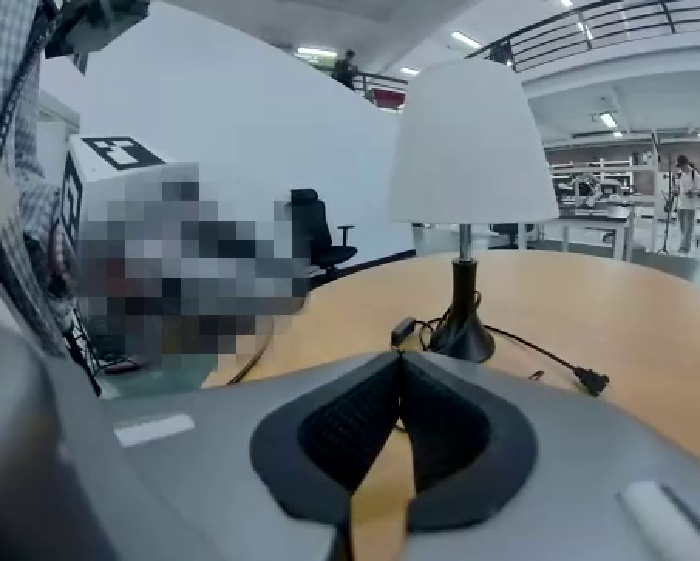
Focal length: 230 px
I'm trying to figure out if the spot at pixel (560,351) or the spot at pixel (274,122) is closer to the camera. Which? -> Between the spot at pixel (560,351) and the spot at pixel (274,122), the lens is nearest to the spot at pixel (560,351).
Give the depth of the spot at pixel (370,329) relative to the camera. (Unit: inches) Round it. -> In this image, the depth of the spot at pixel (370,329) is roughly 16 inches.
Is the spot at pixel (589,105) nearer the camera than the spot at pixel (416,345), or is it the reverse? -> Of the spot at pixel (589,105) and the spot at pixel (416,345), the camera is closer to the spot at pixel (416,345).
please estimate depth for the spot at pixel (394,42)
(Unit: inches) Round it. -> The estimated depth of the spot at pixel (394,42) from the camera is 150 inches.
